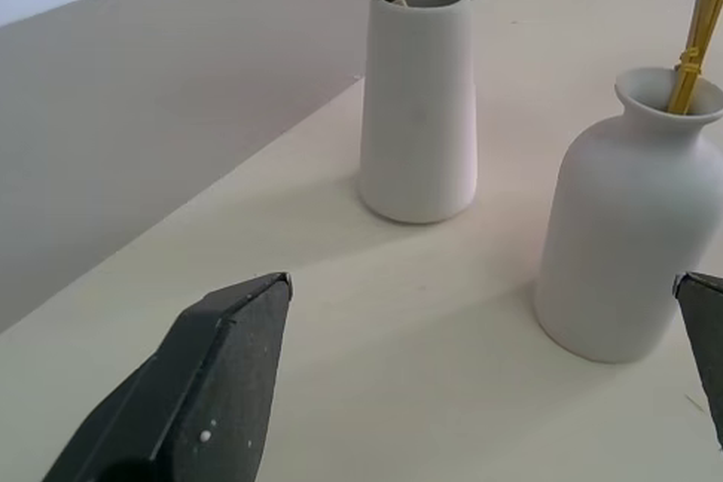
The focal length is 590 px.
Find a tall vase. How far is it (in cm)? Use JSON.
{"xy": [418, 101], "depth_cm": 33.6}
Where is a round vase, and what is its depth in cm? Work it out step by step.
Position in the image: (632, 235)
Edge pixels: (554, 188), (710, 240)
Apparent span = sqrt((710 - 554)**2 + (240 - 188)**2) = 164 px
True span ~ 7.4 cm
Distance from the camera = focal length * true span / apparent span = 590 * 7.4 / 164 = 26.6 cm
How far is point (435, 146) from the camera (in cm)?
35.8
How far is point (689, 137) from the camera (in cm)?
24.1
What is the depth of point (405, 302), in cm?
34.0
